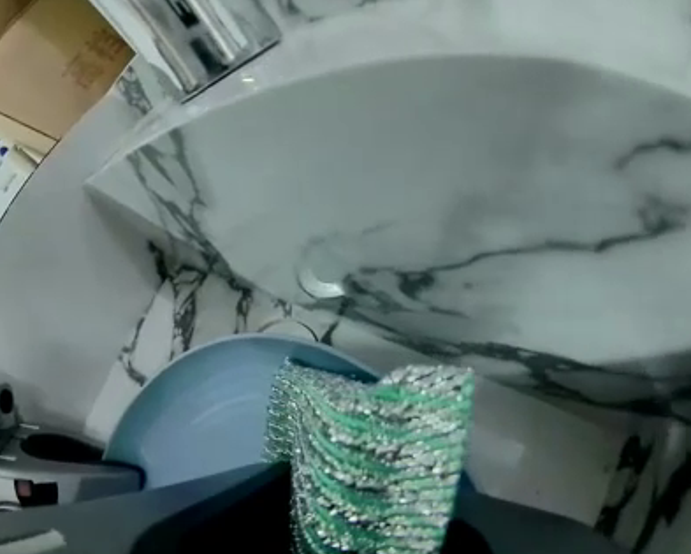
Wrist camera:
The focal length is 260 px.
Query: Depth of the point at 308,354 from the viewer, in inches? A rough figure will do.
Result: 5 inches
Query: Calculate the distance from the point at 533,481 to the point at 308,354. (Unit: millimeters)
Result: 125 millimeters
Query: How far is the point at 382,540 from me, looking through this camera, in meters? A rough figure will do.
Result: 0.05 meters
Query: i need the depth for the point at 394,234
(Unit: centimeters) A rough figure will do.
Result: 7 centimeters
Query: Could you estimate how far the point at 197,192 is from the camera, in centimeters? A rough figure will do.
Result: 10 centimeters
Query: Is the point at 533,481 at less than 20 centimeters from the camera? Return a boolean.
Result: true
